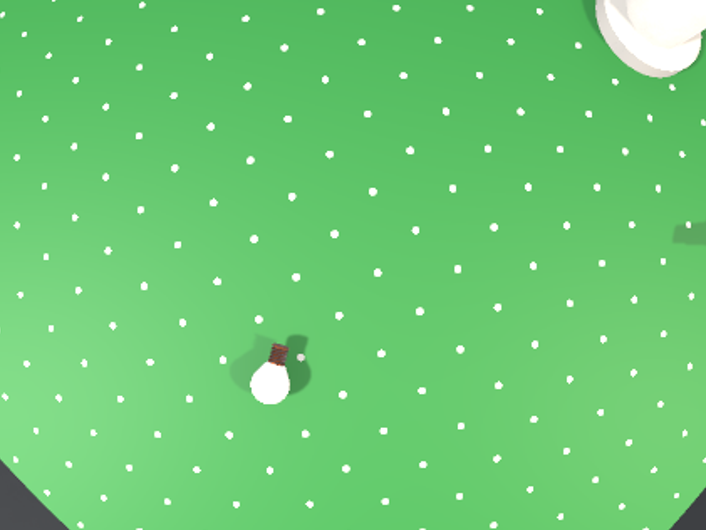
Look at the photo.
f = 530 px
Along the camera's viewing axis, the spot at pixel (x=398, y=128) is 35 cm out.
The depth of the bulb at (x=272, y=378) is 33 cm.
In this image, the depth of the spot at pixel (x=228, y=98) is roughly 35 cm.
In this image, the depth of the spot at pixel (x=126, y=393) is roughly 35 cm.
